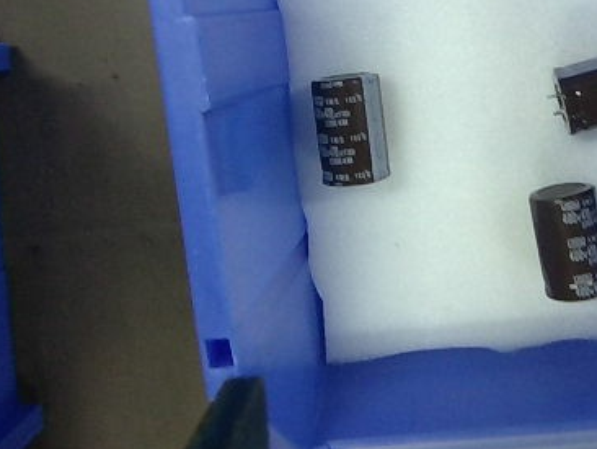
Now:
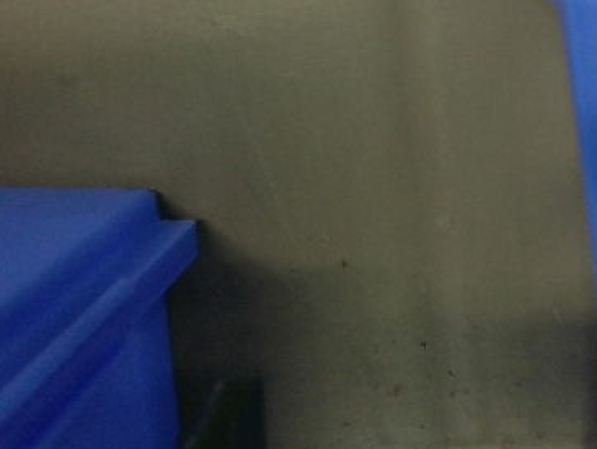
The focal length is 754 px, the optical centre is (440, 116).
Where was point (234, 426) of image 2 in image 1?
on the gripper
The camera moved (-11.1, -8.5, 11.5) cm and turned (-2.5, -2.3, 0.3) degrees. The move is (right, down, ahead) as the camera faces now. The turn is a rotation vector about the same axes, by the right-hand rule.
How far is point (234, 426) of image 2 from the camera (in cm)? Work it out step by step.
Match in image 1: it moves with the camera, so can't triangulate
Estimated depth ≈ 12.4 cm
